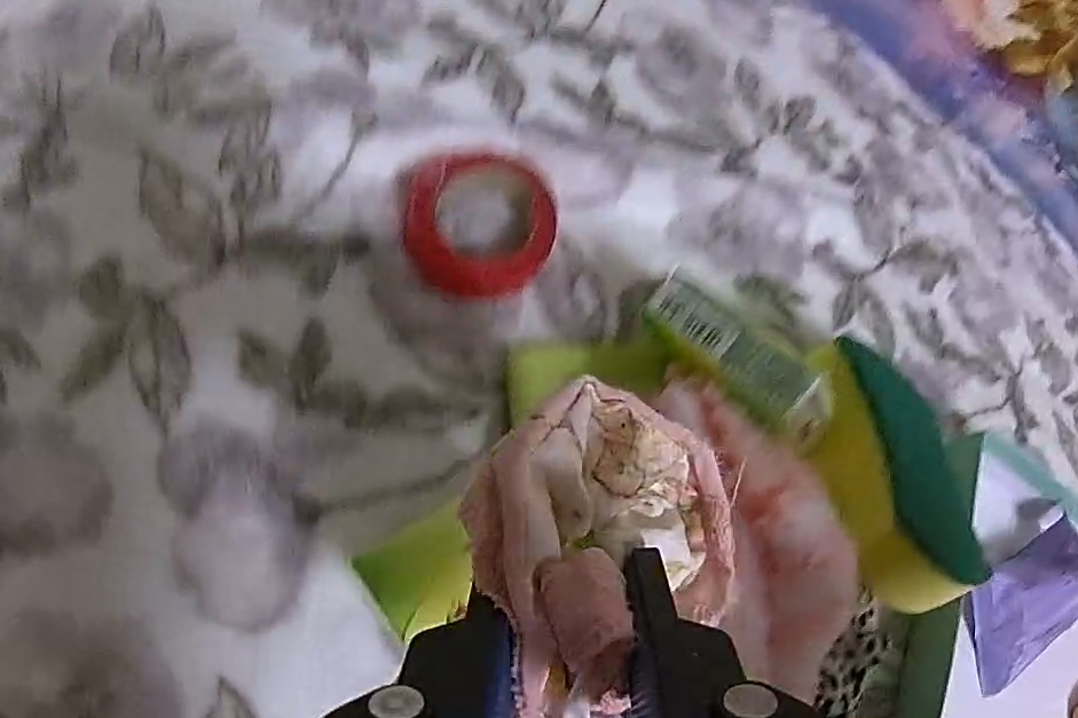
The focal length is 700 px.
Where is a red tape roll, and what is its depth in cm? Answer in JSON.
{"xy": [458, 273], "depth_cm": 23.4}
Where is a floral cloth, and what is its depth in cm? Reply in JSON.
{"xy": [45, 340], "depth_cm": 18.4}
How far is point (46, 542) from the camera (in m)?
0.166
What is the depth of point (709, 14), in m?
0.367
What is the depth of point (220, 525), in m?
0.189
